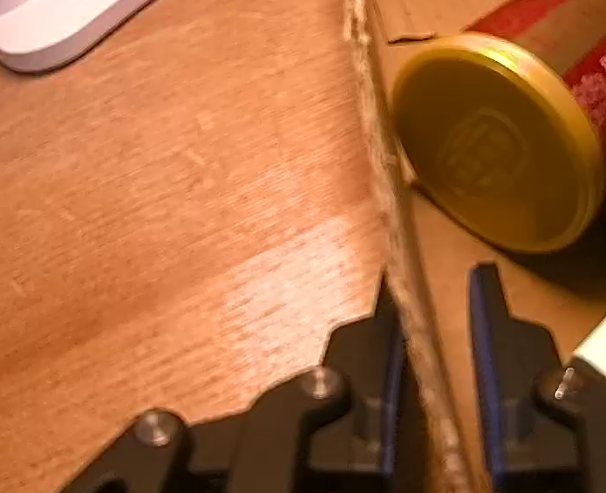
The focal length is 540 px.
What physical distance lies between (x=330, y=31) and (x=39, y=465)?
17.3cm

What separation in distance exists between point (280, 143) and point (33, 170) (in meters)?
0.088

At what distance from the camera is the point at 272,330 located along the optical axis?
13.6 centimetres

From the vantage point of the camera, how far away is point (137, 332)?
138 mm

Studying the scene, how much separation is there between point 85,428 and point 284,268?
7.0 centimetres

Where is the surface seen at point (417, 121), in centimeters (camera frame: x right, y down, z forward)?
(2.7, -2.9, 12.2)

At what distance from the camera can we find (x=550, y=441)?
7.0cm

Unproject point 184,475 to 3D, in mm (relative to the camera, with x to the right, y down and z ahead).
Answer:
(-19, 34, 74)

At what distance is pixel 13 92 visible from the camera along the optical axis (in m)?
0.188

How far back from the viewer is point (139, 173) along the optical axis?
163 millimetres

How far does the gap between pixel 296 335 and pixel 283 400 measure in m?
0.054

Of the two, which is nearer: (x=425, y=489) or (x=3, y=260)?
(x=425, y=489)

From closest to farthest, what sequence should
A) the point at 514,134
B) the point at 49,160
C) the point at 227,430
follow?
the point at 227,430, the point at 514,134, the point at 49,160

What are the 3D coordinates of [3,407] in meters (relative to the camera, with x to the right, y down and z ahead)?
(-0.086, 0.048, 0.129)

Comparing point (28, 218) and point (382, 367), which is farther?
point (28, 218)

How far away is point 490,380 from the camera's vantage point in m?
0.084

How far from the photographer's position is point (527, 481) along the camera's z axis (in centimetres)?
6.9

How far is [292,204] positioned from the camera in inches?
6.02

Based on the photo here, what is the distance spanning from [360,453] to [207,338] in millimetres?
69

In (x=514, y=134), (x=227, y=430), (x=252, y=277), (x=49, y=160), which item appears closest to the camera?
(x=227, y=430)

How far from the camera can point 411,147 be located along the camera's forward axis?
13.0 cm

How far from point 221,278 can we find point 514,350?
0.081 m

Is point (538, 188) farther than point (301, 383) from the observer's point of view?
Yes
